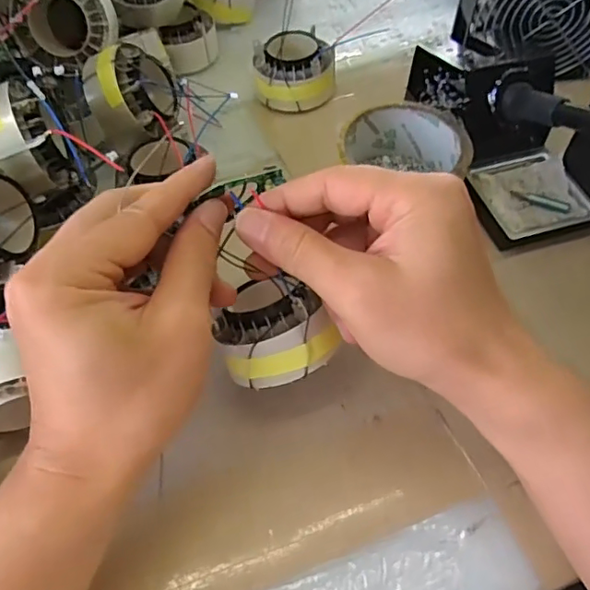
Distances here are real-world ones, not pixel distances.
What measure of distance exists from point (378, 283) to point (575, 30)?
34.2cm

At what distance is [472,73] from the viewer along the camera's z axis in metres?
0.36

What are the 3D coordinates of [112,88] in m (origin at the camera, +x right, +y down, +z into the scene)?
(-0.119, -0.134, 0.363)

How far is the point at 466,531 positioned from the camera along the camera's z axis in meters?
0.28

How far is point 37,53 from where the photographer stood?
393 mm

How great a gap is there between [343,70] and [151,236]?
331 mm

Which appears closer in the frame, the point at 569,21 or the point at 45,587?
the point at 45,587

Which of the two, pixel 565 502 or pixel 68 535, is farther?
pixel 565 502

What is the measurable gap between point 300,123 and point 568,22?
0.709 feet

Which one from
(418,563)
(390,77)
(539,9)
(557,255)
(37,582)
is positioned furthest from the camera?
(390,77)

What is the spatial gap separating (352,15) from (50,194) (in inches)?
14.54

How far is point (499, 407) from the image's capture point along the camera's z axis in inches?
9.06

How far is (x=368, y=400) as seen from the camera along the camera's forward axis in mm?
312

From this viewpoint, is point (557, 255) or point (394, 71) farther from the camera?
point (394, 71)

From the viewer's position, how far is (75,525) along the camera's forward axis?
20.2cm

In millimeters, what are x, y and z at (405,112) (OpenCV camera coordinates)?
(77, -127, 388)

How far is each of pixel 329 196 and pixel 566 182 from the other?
0.22 m

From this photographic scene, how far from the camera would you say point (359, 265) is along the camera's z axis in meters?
0.22

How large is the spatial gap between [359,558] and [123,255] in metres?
0.18

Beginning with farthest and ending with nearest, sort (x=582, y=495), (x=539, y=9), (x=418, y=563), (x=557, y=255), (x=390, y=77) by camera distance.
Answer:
(x=390, y=77) > (x=539, y=9) > (x=557, y=255) > (x=418, y=563) > (x=582, y=495)

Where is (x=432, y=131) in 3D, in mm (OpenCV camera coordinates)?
(96, -113, 387)

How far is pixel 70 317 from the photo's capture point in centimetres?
19.5

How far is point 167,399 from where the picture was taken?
0.21 m
